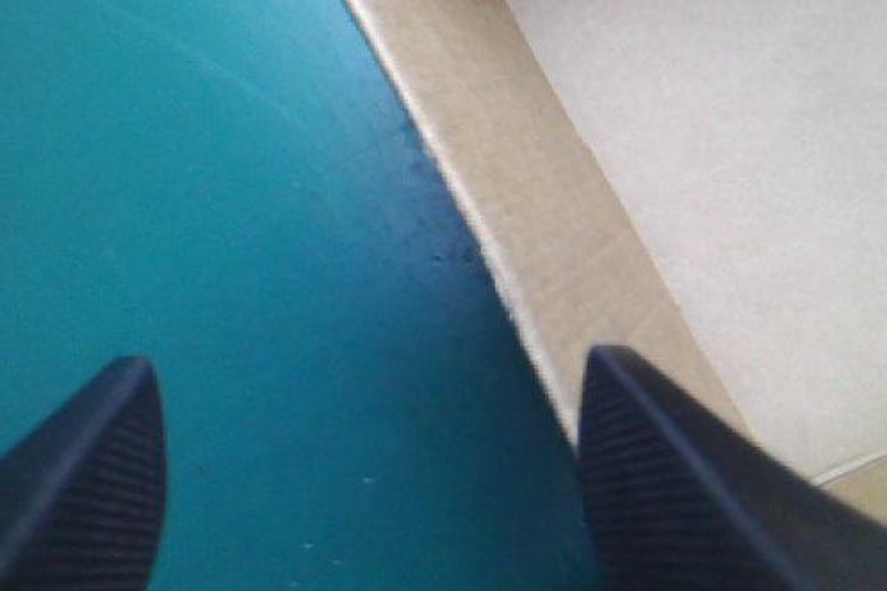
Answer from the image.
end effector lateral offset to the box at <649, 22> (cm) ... 9 to the right
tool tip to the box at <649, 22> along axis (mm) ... 174
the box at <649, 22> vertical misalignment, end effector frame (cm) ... 2 up
